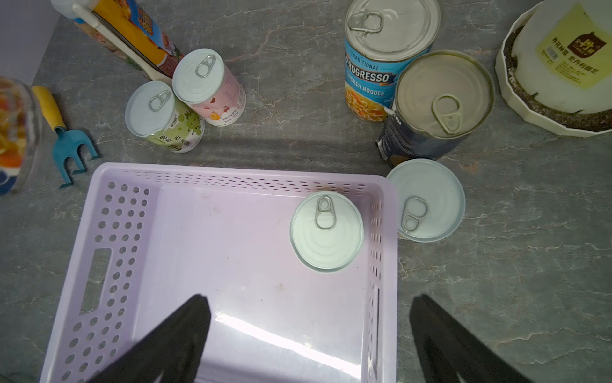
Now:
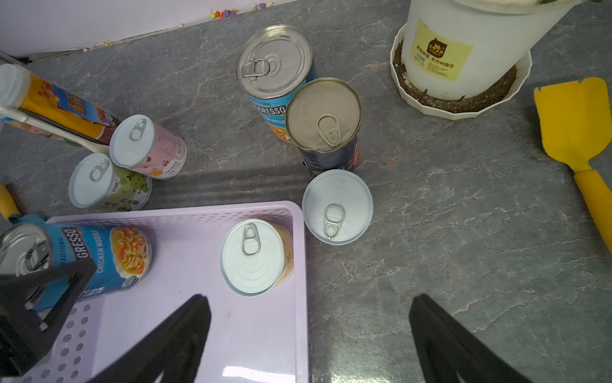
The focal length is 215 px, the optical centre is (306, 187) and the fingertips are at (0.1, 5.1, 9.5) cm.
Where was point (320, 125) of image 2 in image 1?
[438, 106]
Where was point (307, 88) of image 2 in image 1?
[429, 58]
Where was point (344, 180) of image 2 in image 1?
[437, 173]
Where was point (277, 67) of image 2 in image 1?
[393, 27]
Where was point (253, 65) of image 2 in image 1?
[364, 17]
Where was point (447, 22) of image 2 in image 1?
out of view
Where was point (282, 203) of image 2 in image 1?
[375, 182]
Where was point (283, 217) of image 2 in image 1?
[361, 197]
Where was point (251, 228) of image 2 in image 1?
[325, 201]
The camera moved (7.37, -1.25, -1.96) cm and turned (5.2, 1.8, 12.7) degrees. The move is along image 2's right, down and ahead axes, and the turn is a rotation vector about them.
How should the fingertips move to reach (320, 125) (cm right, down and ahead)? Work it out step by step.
In image 1: (438, 106)
Lens distortion: small
With the camera's turn undone = (438, 106) rotated by (-5.2, -1.8, -12.7) degrees = (407, 104)
Parallax in x = 407 - 320 = 87 px
Pixels from centre = 407 - 306 = 101 px
Depth = (focal length × move right - pixels from centre × move ahead) / parallax = (215 × 7.37 - 101 × (-1.96)) / 87 = (1584.55 - (-197.96)) / 87 = 1782.51 / 87 = 20.5 cm
Right of the camera ≈ 1.3 cm
Down from the camera ≈ -5.4 cm
Offset = (right, down, depth) - fingertips = (1.3, -5.4, 20.5) - (0.1, 5.1, 9.5) = (1.2, -10.5, 11.0) cm
Would the fingertips close on that exact spot? no
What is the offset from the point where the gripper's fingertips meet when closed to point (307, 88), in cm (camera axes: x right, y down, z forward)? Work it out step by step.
In image 1: (429, 58)
Lens distortion: small
With the camera's turn undone = (429, 58) rotated by (-5.2, -1.8, -12.7) degrees = (387, 64)
Parallax in x = 387 - 307 = 80 px
Pixels from centre = 387 - 306 = 81 px
Depth = (focal length × move right - pixels from centre × move ahead) / parallax = (215 × 7.37 - 81 × (-1.96)) / 80 = (1584.55 - (-158.76)) / 80 = 1743.31 / 80 = 21.8 cm
Right of the camera ≈ 0.1 cm
Down from the camera ≈ -9.3 cm
Offset = (right, down, depth) - fingertips = (0.1, -9.3, 21.8) - (0.1, 5.1, 9.5) = (0.0, -14.4, 12.3) cm
Would the fingertips close on that exact spot? no
